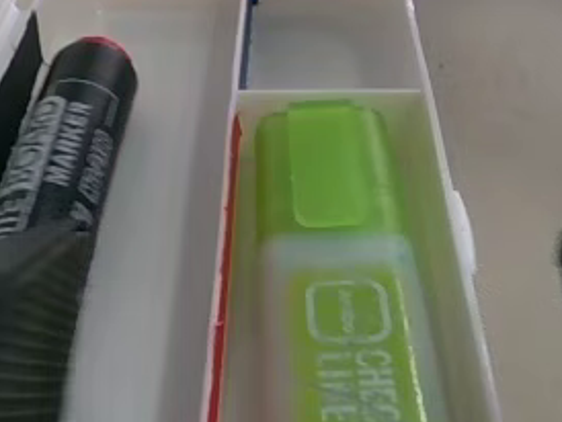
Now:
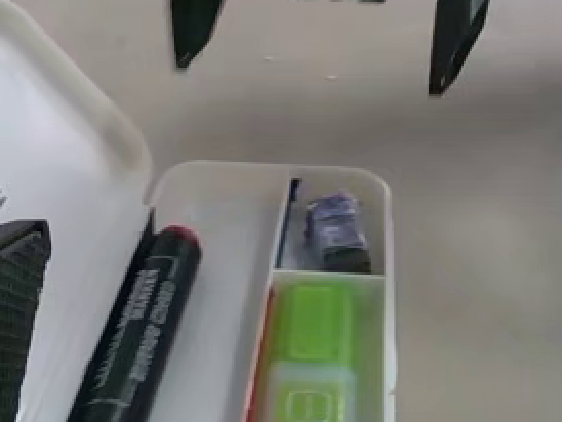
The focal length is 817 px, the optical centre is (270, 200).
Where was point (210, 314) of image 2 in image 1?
[144, 168]
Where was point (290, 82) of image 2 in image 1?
out of view
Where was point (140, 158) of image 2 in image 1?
out of view
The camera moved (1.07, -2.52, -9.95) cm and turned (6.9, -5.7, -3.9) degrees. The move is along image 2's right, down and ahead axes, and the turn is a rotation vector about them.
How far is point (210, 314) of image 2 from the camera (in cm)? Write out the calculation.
Match in image 1: (144, 168)
Lens distortion: small
With the camera's turn undone = (144, 168) rotated by (-6.9, 5.7, 3.9) degrees = (225, 261)
Disparity in y = 261 - 314 = -53 px
Pixels from centre = 261 - 200 = 61 px
Depth = (focal length * move down - pixels from centre * move ahead) / disparity = (817 * (-2.52) - 61 * (-9.95)) / (-53) = (-2058.84 - (-606.95)) / (-53) = -1451.89 / (-53) = 27.4 cm
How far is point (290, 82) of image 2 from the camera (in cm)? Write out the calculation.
Match in image 1: out of view, so can't triangulate
Estimated depth: about 39.4 cm
